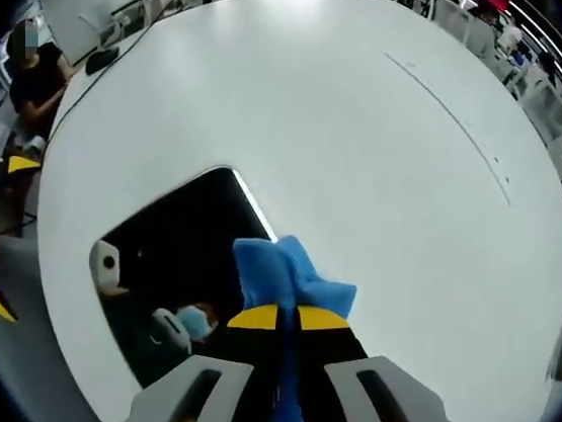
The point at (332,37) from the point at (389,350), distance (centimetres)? 40.3 centimetres.
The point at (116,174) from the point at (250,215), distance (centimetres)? 14.8 centimetres.
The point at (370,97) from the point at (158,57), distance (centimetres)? 32.5 centimetres.
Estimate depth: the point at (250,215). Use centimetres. 14.8 centimetres.
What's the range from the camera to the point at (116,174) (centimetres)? 16.4 centimetres.
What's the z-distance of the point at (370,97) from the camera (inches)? 7.9 inches.
